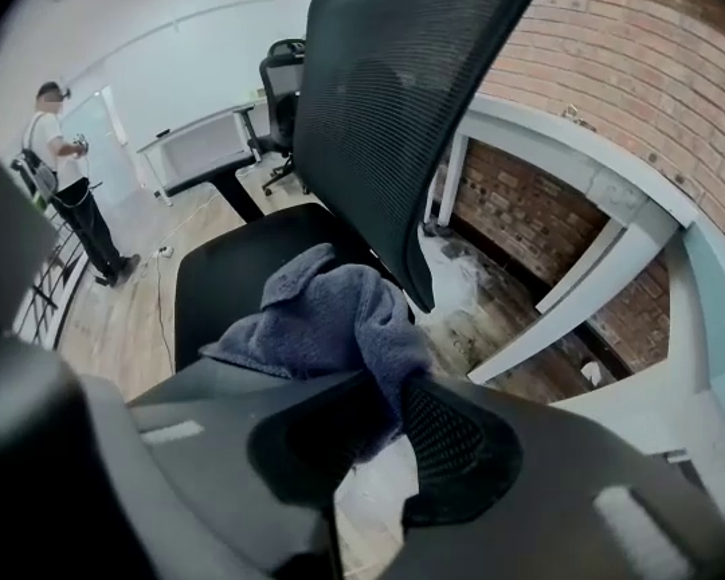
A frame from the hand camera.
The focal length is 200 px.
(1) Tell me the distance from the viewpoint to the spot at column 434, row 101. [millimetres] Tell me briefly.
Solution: The spot at column 434, row 101 lies at roughly 115 mm from the camera.
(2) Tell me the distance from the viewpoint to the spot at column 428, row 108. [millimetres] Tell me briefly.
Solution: The spot at column 428, row 108 lies at roughly 122 mm from the camera.
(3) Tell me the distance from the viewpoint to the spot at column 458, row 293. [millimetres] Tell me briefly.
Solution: The spot at column 458, row 293 lies at roughly 829 mm from the camera.
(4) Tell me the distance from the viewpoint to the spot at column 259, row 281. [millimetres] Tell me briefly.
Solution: The spot at column 259, row 281 lies at roughly 368 mm from the camera.
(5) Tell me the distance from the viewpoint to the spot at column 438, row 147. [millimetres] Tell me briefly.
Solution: The spot at column 438, row 147 lies at roughly 138 mm from the camera.
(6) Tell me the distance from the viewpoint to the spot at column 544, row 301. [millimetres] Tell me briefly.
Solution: The spot at column 544, row 301 lies at roughly 723 mm from the camera.
